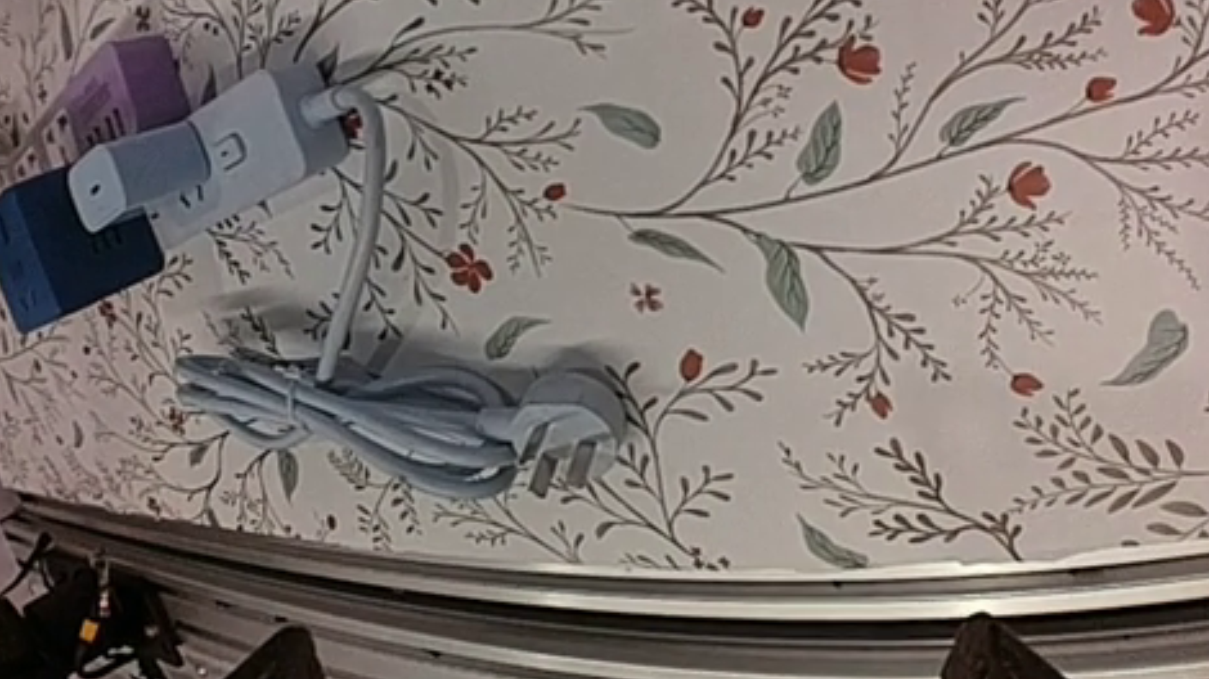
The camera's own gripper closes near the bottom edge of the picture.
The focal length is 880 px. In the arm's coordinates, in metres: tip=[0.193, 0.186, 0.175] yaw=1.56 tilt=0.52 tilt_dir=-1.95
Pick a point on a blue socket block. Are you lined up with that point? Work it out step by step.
Blue socket block: at (57, 268)
Going straight down, the gripper lands at: (907, 273)
Error right in the picture ≈ -0.308 m
Error up in the picture ≈ -0.014 m
Picture right, in the arm's axes = (cos(yaw), sin(yaw)) = (cos(1.56), sin(1.56)) = (0.011, 1.000)
Picture up, in the arm's axes = (-sin(yaw), cos(yaw)) = (-1.000, 0.011)
Move = error right * picture right + error up * picture up = -0.308 * (0.011, 1.000) + (-0.014) * (-1.000, 0.011) = (0.011, -0.308) m
Goal = tip + move = (0.193, 0.186) + (0.011, -0.308) = (0.204, -0.122) m
Length of the move = sqrt(0.011^2 + (-0.308)^2) = 0.308 m
Lined up (within 0.02 m)? 0.308 >= 0.02, so no
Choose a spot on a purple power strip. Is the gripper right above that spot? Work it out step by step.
Purple power strip: at (124, 88)
Going straight down, the gripper lands at: (907, 273)
Error right in the picture ≈ -0.317 m
Error up in the picture ≈ 0.053 m
Picture right, in the arm's axes = (cos(yaw), sin(yaw)) = (cos(1.56), sin(1.56)) = (0.011, 1.000)
Picture up, in the arm's axes = (-sin(yaw), cos(yaw)) = (-1.000, 0.011)
Move = error right * picture right + error up * picture up = -0.317 * (0.011, 1.000) + 0.053 * (-1.000, 0.011) = (-0.056, -0.316) m
Goal = tip + move = (0.193, 0.186) + (-0.056, -0.316) = (0.137, -0.130) m
Length of the move = sqrt((-0.056)^2 + (-0.316)^2) = 0.321 m
Lined up (within 0.02 m)? 0.321 >= 0.02, so no
